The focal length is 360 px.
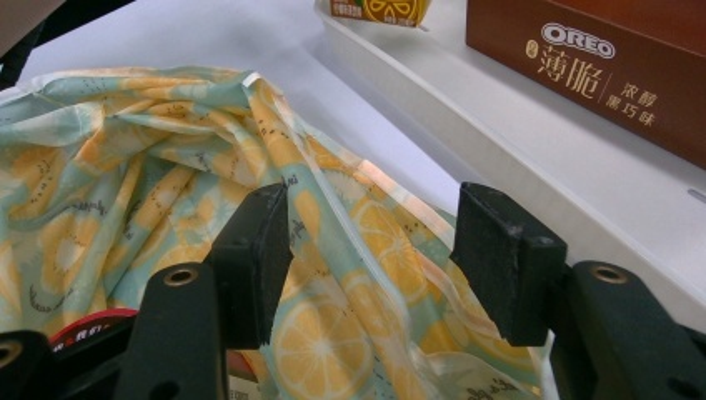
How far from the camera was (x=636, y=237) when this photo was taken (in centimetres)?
17.0

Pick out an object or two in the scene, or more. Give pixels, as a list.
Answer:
- bag (333, 275)

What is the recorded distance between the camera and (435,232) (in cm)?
15.4

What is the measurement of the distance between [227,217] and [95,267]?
71 mm

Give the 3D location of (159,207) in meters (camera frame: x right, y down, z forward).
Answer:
(-0.120, 0.005, 0.225)

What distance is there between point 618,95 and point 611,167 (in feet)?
0.13

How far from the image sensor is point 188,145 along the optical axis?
21.7 cm

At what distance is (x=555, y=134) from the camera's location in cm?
21.1

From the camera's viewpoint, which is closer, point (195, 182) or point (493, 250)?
point (493, 250)

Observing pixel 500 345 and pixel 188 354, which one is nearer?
pixel 188 354

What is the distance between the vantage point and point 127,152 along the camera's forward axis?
0.21m

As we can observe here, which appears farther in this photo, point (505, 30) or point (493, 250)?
point (505, 30)

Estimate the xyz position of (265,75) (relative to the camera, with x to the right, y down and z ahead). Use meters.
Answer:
(-0.071, -0.102, 0.298)

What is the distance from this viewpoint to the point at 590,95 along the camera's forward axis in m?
0.21

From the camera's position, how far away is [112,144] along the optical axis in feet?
0.68

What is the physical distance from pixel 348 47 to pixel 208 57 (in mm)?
152

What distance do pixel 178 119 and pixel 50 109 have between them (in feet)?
0.23

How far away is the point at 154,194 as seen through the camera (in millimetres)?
228
